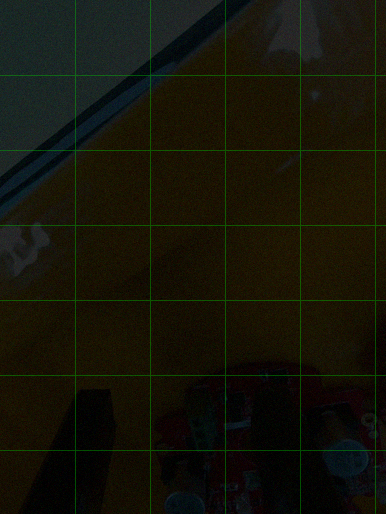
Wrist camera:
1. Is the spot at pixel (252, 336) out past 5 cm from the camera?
yes
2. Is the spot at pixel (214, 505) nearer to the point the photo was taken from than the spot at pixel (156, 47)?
no
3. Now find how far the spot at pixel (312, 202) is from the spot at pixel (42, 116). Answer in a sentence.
Going straight from the spot at pixel (42, 116) to the spot at pixel (312, 202) covers 8.7 cm.
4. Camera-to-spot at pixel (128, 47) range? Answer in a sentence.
From where the picture was taken, the spot at pixel (128, 47) is about 8.6 cm away.
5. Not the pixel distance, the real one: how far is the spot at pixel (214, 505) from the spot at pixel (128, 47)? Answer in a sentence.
As the crow flies, the spot at pixel (214, 505) to the spot at pixel (128, 47) is 17.9 cm.
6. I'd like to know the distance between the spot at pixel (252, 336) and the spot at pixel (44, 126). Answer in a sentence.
Between the spot at pixel (252, 336) and the spot at pixel (44, 126), the distance is 10.1 cm.
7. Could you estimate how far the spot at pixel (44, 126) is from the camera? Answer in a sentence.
In this image, the depth of the spot at pixel (44, 126) is roughly 9.5 cm.
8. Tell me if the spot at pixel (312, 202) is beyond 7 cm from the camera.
yes
